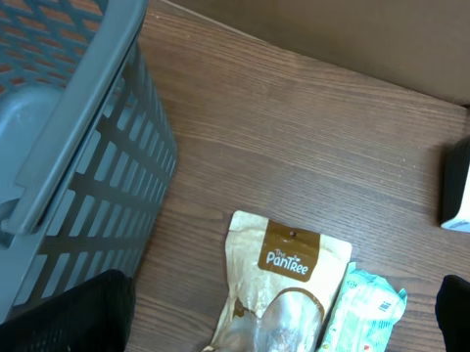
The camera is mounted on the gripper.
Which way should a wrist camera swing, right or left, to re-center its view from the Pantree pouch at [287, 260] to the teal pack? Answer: right
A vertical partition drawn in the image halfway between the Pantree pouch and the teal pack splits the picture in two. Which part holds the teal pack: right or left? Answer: right
